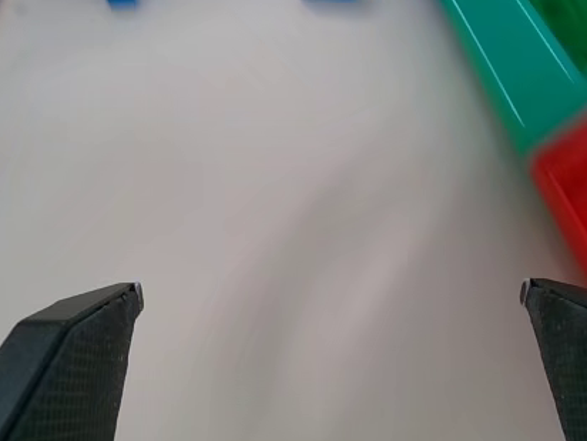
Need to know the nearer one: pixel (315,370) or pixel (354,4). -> pixel (315,370)
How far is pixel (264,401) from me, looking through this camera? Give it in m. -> 0.167
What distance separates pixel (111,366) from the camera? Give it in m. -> 0.086
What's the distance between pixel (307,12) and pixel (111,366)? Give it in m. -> 0.252
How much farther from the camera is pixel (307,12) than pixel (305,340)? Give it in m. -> 0.119
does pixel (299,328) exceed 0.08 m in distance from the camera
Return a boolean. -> true
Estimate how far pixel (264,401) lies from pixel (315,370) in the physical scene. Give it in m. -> 0.019
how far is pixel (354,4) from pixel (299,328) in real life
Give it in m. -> 0.194
